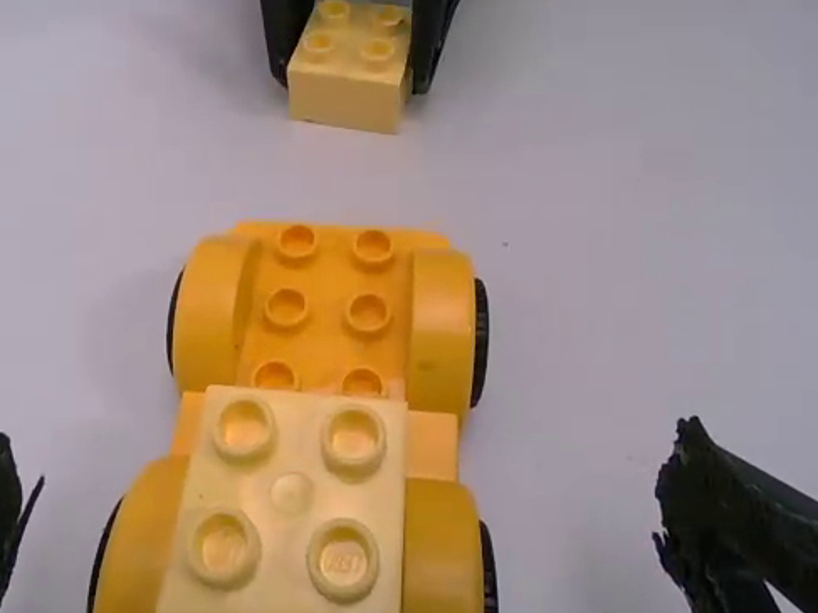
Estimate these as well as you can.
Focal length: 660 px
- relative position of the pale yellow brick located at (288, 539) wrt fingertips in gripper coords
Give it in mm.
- left by 7mm; down by 5mm; back by 7mm
